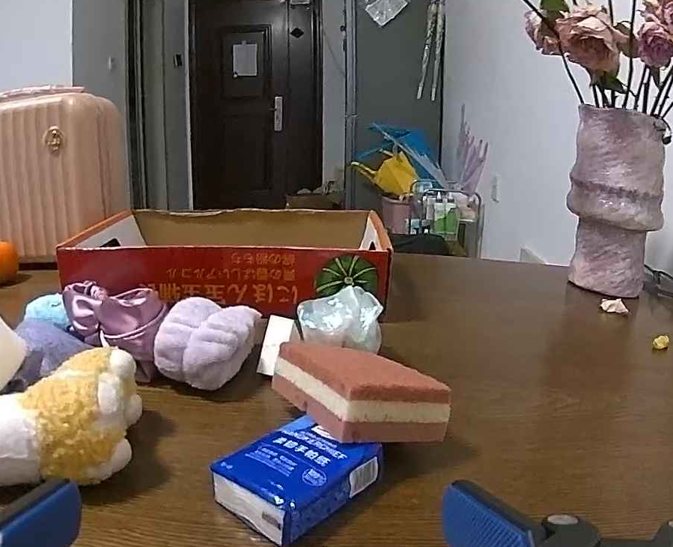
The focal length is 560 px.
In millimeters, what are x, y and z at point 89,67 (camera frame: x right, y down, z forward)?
(-1343, -1217, 2795)

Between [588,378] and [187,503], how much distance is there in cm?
33.6

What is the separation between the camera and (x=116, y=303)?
1.229 ft

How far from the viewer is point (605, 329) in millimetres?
542

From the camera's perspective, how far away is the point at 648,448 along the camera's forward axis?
0.325 meters

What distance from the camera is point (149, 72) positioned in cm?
386.6

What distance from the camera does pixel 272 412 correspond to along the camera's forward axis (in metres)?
0.356

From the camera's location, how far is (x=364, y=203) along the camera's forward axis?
10.603 feet

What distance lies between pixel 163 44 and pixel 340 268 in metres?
4.133

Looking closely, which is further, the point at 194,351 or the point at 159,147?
the point at 159,147

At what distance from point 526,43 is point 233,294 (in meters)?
1.487

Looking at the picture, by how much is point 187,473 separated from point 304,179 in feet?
15.638

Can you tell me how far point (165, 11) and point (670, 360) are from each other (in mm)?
4428

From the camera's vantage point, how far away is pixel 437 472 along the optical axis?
11.73 inches

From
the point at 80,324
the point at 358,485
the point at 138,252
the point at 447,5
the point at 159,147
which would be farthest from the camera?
the point at 159,147

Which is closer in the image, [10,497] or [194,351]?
[10,497]

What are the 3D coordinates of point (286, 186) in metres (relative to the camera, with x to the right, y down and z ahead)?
(-0.436, -0.784, 4.957)

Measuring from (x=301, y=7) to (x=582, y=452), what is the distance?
485.6 centimetres

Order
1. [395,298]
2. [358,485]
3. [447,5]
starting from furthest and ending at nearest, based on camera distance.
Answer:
[447,5]
[395,298]
[358,485]

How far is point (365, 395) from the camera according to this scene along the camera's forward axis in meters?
0.273

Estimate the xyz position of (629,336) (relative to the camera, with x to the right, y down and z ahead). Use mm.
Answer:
(311, 55, 528)

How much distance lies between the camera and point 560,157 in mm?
1372
